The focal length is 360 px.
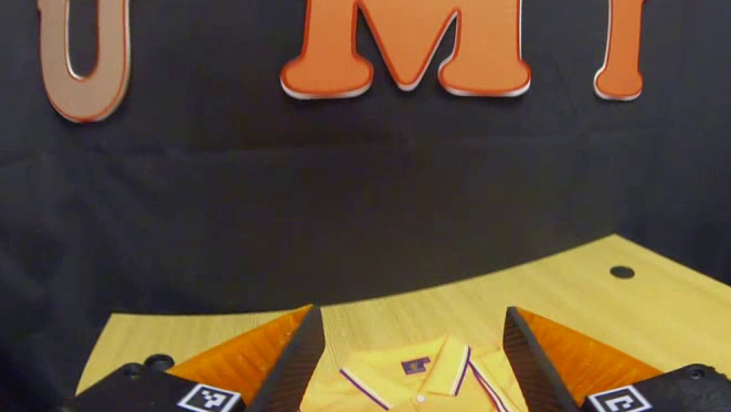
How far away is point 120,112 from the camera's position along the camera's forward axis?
1.308ft

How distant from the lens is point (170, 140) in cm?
44.0

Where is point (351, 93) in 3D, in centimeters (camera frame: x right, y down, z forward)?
(-2.2, -17.3, 45.9)

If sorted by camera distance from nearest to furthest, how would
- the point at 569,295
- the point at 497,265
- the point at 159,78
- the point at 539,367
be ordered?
1. the point at 539,367
2. the point at 159,78
3. the point at 569,295
4. the point at 497,265

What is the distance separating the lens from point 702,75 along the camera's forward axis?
1.948 ft

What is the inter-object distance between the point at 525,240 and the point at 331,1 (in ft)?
2.042

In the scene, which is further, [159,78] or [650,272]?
[650,272]

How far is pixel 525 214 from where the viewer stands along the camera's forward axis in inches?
25.72

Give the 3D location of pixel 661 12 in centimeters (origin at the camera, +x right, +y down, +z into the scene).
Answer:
(69.1, -50.3, 48.8)

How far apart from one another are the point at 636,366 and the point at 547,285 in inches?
20.94

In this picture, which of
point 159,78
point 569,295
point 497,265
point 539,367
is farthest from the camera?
point 497,265

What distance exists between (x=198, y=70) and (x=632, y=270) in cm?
83.8

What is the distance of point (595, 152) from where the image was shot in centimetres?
62.4

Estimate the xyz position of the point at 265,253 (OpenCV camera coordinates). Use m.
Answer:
(-0.165, 0.091, 0.564)

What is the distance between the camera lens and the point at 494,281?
0.603 metres

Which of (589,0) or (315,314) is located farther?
(589,0)

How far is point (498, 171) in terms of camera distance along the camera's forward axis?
1.914 ft

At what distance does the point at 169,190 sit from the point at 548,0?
0.698 meters

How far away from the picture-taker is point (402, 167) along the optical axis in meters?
0.534

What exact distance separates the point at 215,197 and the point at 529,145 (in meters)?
0.532

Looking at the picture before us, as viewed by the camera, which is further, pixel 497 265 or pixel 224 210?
pixel 497 265

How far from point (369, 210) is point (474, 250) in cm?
24.5

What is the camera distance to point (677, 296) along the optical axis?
0.428 meters
